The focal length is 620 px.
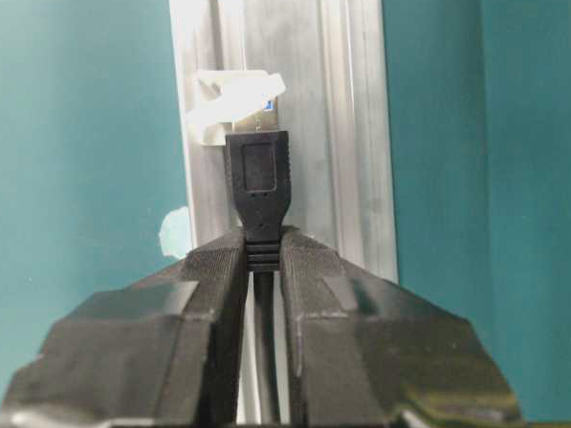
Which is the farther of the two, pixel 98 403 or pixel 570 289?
pixel 570 289

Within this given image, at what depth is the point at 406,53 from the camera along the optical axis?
0.202 meters

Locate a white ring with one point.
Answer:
(234,100)

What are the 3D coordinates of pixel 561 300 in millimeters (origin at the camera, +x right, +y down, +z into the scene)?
(97, 31, 221)

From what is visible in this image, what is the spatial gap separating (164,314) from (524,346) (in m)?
0.166

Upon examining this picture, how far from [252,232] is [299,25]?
6.8 cm

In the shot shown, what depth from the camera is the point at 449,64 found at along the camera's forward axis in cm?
20.5

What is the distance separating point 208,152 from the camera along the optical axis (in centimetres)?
17.8

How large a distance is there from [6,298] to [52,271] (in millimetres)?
16

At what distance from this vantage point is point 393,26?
0.201 meters

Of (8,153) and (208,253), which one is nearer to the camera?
(208,253)

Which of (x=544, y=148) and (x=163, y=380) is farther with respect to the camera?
(x=544, y=148)

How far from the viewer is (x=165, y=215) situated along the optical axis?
19.6 centimetres

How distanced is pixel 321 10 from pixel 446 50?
2.01 inches

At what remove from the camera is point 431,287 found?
212mm

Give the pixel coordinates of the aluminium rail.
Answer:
(306, 130)

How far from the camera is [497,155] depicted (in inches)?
8.32

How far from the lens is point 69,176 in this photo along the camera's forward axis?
19.0 cm

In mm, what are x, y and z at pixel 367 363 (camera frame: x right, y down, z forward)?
(11, 19, 79)

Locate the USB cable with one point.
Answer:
(262, 181)
